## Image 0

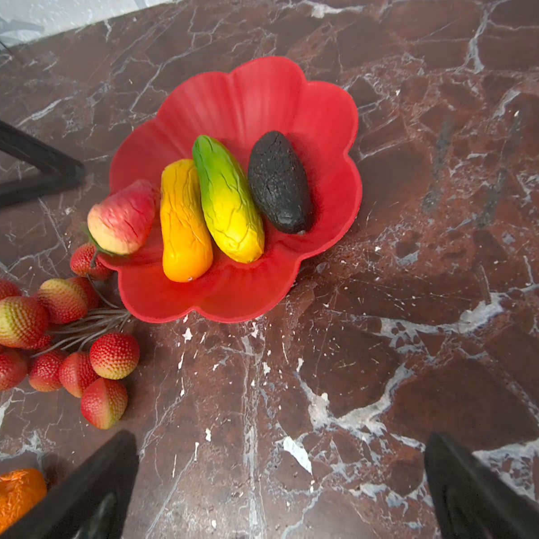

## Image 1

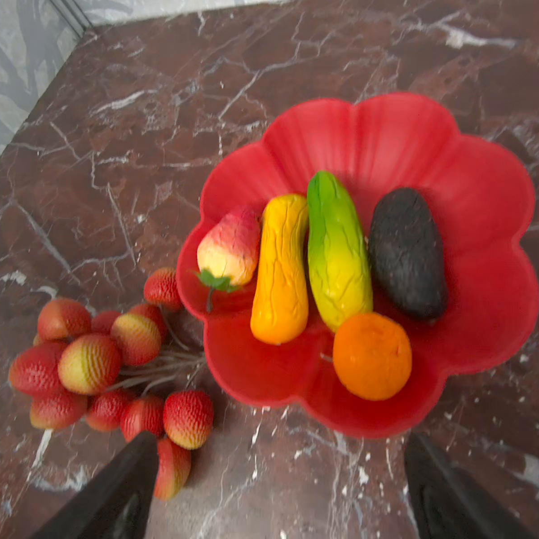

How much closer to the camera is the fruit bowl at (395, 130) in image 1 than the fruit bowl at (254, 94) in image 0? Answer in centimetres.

5.2 centimetres

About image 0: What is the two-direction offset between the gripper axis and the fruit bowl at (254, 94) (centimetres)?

left: 2.1 centimetres, up: 9.9 centimetres

